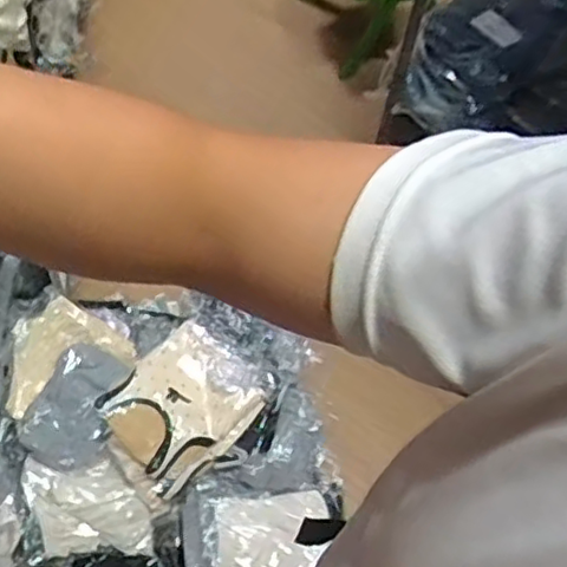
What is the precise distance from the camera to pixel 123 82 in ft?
6.498

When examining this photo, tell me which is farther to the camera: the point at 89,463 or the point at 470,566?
the point at 89,463

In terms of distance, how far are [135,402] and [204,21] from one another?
1182 mm

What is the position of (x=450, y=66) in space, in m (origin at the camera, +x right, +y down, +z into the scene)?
(0.303, -0.394, 1.547)

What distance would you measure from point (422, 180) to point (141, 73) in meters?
1.811

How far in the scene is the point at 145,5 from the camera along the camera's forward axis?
208.2cm

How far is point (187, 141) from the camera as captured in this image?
34.6cm

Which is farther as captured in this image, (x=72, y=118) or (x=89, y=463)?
(x=89, y=463)

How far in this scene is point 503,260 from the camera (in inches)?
11.47

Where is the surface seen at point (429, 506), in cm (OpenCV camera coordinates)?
(6.2, 9.5, 31.9)

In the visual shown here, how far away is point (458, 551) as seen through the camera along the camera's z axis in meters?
0.288

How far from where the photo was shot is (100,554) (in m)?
1.254

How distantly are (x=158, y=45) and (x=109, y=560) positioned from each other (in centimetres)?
135.1

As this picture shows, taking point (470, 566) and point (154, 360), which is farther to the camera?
point (154, 360)

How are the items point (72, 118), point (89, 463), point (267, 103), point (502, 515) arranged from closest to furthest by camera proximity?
point (502, 515) < point (72, 118) < point (89, 463) < point (267, 103)

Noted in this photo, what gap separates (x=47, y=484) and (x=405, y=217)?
3.644 feet

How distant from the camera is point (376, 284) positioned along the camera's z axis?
1.044ft

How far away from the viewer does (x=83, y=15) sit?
1981 mm

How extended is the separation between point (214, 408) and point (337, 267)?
1030 mm

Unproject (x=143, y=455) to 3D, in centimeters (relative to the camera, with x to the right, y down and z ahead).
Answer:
(-24.3, 29.8, 126.5)

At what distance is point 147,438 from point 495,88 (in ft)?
2.860

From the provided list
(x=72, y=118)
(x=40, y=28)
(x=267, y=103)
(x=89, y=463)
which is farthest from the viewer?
(x=267, y=103)

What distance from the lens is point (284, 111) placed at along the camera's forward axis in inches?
76.25
